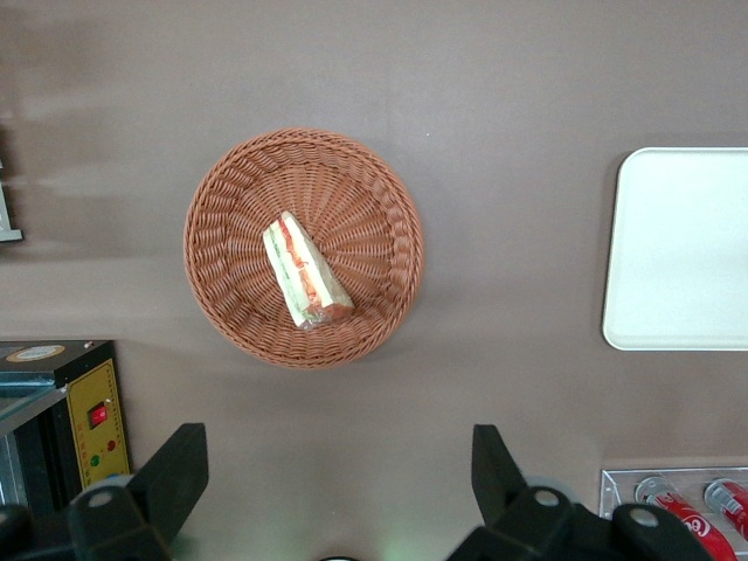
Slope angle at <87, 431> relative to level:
89°
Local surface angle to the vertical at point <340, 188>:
85°
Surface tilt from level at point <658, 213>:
0°
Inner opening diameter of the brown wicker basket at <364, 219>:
0.27 m
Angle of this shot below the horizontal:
79°
